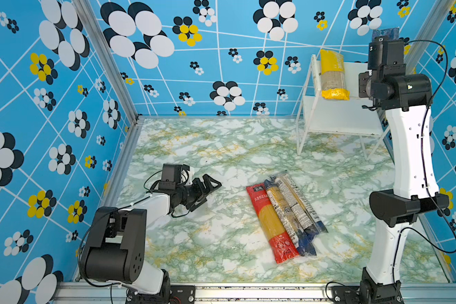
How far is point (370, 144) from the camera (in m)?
1.121
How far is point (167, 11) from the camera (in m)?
0.891
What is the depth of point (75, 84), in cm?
84.9
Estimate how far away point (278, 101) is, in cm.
121.4
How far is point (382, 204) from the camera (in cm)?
55.3
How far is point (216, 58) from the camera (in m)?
1.033
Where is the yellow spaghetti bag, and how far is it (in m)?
(333, 86), 0.800 m
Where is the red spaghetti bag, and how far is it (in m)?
(279, 241), 0.825 m
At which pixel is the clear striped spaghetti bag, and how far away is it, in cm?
(304, 214), 88.6 cm
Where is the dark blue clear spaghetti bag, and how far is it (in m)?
(297, 232), 0.832 m
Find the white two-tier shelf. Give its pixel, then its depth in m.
(341, 118), 1.043 m
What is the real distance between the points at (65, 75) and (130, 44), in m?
0.287
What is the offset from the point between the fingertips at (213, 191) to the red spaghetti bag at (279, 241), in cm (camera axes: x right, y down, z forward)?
22.4, 14.0, -10.2
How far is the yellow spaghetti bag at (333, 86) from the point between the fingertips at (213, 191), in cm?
54.2
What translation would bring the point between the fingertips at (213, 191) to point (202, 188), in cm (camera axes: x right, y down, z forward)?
-2.6, -2.7, -9.4
